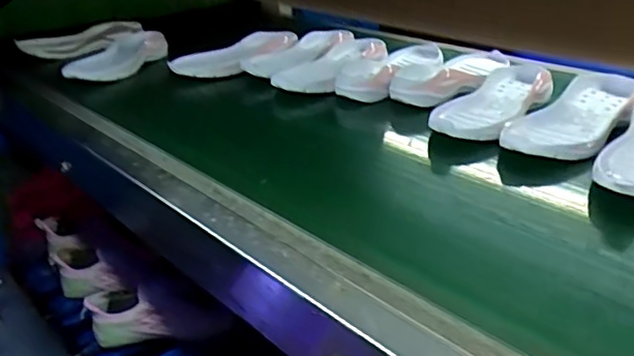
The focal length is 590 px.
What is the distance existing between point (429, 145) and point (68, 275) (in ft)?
2.31

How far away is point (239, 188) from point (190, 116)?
0.27 meters

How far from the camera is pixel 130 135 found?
29.90 inches

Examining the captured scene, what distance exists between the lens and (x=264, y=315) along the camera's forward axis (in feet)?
1.71

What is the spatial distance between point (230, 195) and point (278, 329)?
15.9cm

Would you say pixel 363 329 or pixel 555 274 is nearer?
pixel 363 329

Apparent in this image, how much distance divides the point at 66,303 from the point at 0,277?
13.9cm

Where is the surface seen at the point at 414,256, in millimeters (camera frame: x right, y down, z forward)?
(84, 67, 509)

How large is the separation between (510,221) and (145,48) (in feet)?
2.35

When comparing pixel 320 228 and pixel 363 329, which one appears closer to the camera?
pixel 363 329

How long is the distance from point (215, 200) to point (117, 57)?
1.702 feet

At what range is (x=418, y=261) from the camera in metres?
0.50

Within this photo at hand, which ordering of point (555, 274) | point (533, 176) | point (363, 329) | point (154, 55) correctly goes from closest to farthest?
point (363, 329), point (555, 274), point (533, 176), point (154, 55)

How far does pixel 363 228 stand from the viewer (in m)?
0.56

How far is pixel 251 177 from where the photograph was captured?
65.7cm

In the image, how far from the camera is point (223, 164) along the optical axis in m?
0.69

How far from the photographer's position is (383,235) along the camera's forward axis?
21.32 inches

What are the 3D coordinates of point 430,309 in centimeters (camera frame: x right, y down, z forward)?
(8.4, 9.7, 43.3)

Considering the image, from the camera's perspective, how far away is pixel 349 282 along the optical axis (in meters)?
0.46

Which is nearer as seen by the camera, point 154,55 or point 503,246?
point 503,246

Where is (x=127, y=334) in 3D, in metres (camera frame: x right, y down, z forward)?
(-0.317, 0.263, 0.993)

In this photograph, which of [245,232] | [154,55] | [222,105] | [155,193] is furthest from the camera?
[154,55]

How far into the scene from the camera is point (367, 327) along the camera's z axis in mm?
410
